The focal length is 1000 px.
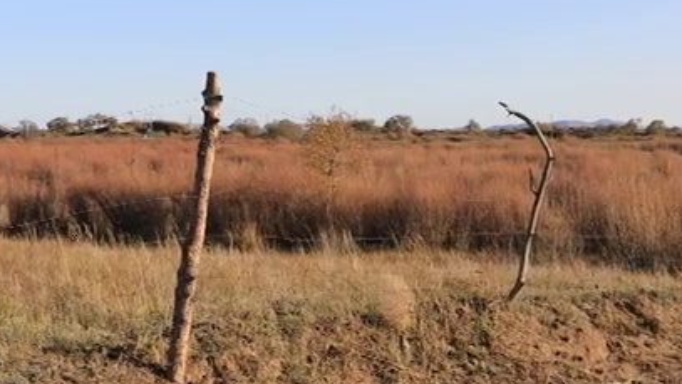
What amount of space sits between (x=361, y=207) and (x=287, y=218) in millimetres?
1493

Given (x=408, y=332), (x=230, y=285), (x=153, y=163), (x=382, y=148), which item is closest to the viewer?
(x=408, y=332)

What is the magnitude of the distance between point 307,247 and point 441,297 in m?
9.76

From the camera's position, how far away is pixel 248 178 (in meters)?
21.2

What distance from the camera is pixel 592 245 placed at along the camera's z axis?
16.5 meters

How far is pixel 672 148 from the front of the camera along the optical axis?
39638 mm

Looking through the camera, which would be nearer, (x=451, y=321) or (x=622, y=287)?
(x=451, y=321)

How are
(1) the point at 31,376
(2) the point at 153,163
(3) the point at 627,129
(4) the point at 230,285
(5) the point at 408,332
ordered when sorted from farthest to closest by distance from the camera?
1. (3) the point at 627,129
2. (2) the point at 153,163
3. (4) the point at 230,285
4. (5) the point at 408,332
5. (1) the point at 31,376

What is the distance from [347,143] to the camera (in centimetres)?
2134

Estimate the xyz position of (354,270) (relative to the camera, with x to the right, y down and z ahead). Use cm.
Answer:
(12, 71, 897)

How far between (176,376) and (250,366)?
54 centimetres

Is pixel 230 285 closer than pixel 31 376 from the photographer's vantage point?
No

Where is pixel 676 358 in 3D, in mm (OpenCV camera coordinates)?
(2548, 1263, 7655)

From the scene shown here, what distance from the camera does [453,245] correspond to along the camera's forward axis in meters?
17.1

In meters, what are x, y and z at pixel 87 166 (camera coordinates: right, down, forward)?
(-6.44, -0.64, 25.20)

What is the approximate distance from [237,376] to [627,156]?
21009 millimetres

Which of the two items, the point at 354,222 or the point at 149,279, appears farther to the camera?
the point at 354,222

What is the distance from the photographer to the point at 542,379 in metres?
6.81

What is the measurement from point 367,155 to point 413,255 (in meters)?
11.4

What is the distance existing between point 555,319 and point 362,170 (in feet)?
45.2

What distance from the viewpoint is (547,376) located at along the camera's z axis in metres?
6.87

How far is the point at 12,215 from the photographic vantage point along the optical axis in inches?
855

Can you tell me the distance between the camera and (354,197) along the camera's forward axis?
19.6 m
